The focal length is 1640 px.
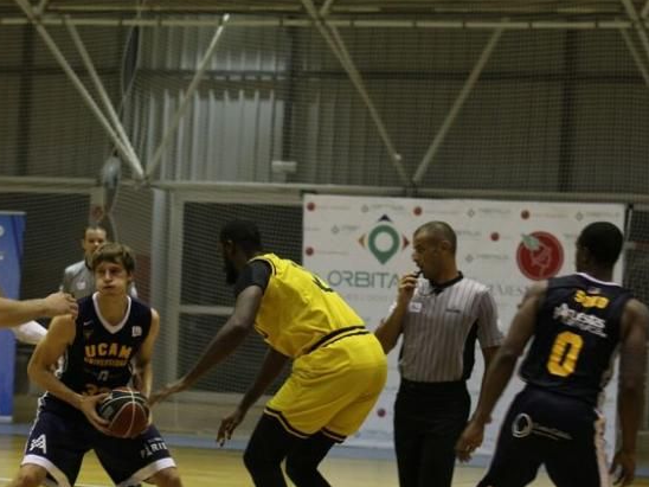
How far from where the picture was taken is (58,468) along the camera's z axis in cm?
829

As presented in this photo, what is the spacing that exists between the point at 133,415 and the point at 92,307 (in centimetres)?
62

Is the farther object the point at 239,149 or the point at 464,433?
the point at 239,149

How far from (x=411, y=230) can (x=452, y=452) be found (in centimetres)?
1058

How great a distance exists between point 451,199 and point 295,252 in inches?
104

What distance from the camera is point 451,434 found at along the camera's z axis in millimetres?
8027

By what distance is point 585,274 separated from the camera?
23.7 ft

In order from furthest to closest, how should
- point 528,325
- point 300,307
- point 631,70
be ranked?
point 631,70
point 300,307
point 528,325

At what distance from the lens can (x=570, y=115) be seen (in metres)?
19.6

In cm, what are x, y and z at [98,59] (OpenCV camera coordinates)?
(-295, -240, 2154)

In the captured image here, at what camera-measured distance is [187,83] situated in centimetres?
2069

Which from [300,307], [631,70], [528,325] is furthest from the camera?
[631,70]

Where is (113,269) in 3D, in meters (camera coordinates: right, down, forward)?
(-1.05, 0.13, 8.15)

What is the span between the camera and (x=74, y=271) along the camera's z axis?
14054 millimetres

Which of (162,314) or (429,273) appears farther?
(162,314)

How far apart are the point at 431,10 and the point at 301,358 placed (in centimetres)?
1179

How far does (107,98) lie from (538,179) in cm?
541

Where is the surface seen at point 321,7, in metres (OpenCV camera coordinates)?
(-0.04, -2.80, 19.63)

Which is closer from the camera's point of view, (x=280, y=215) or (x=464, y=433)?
(x=464, y=433)

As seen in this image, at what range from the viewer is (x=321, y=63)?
67.2ft

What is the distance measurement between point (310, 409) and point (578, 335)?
1695 millimetres

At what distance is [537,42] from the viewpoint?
64.9 ft

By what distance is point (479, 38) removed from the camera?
19910 mm
